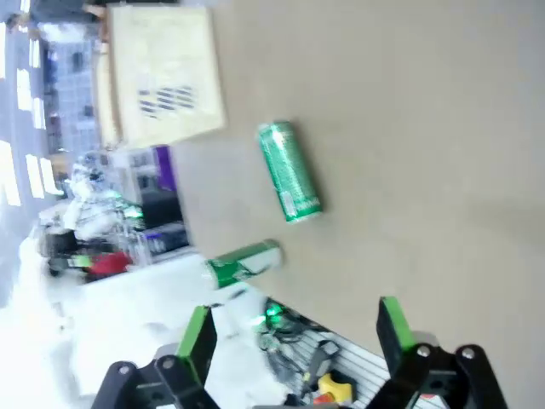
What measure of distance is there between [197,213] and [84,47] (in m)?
5.16

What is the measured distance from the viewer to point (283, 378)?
2.914 feet

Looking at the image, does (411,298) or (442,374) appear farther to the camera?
(411,298)

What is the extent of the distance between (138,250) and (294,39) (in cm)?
261.1

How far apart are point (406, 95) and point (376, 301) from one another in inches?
9.97

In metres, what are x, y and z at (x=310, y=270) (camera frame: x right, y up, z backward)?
(0.059, -0.094, -0.475)

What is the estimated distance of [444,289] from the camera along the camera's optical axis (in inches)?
11.20

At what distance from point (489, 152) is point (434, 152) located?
5.7 cm

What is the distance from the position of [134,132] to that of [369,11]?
1.315 ft

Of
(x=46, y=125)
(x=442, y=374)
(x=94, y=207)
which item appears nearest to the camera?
(x=442, y=374)

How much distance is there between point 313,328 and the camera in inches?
27.85

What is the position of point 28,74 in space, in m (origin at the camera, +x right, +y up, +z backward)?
(-4.222, 2.355, -3.680)

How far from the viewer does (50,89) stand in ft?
13.29

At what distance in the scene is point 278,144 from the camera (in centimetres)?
39.8

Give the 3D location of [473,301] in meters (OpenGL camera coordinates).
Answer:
(0.204, -0.092, -0.257)

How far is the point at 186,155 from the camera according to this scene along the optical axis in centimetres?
79.1

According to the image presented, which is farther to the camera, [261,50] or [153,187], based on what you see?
[153,187]

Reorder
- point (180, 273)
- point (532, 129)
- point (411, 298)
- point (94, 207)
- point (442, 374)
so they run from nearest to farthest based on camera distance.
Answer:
point (442, 374), point (532, 129), point (411, 298), point (180, 273), point (94, 207)

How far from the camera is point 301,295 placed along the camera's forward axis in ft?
1.68

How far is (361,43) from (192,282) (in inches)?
61.04

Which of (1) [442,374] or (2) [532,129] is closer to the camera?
(1) [442,374]

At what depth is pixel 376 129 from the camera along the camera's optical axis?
1.023ft

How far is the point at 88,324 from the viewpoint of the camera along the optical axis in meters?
1.28
